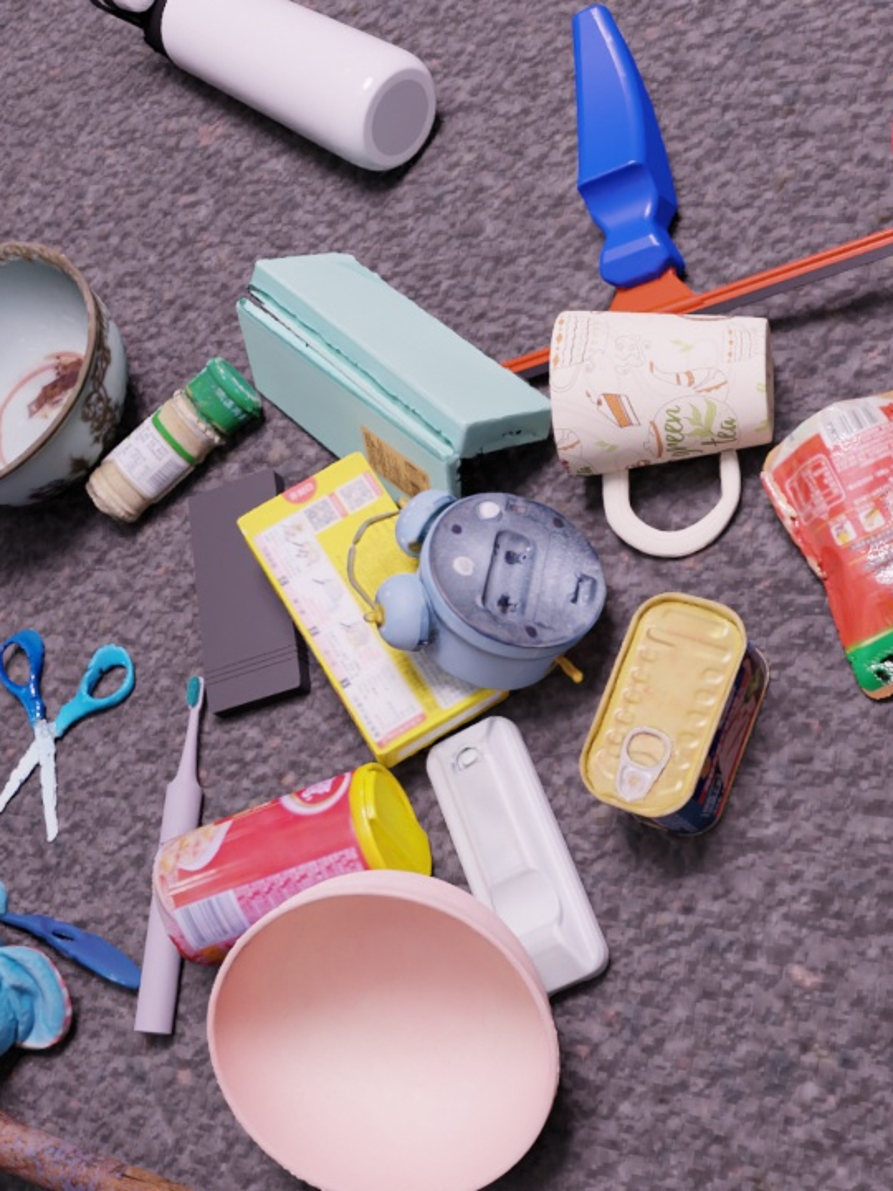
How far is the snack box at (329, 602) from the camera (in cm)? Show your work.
Edges: (297, 482), (446, 735)
True size across the line of sight ~ 14.9 cm
Size in the image = sqrt((446 - 297)**2 + (735 - 482)**2) = 294 px
Focal length ~ 1520 px
Distance from the camera = focal length * true size / size in the image = 1520 * 14.9 / 294 = 77.0 cm
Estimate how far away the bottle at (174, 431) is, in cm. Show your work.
Edges: (94, 504), (246, 378)
True size across the line of sight ~ 11.4 cm
Size in the image = sqrt((246 - 94)**2 + (504 - 378)**2) = 197 px
Distance from the camera = focal length * true size / size in the image = 1520 * 11.4 / 197 = 88.0 cm
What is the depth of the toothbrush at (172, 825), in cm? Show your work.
Edges: (202, 676), (152, 1035)
True size across the line of sight ~ 19.0 cm
Size in the image = sqrt((202 - 152)**2 + (1035 - 676)**2) = 362 px
Distance from the camera = focal length * true size / size in the image = 1520 * 19.0 / 362 = 79.8 cm
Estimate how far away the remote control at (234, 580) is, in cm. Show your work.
Edges: (232, 480), (256, 703)
True size across the line of sight ~ 12.3 cm
Size in the image = sqrt((256 - 232)**2 + (703 - 480)**2) = 224 px
Distance from the camera = focal length * true size / size in the image = 1520 * 12.3 / 224 = 83.5 cm
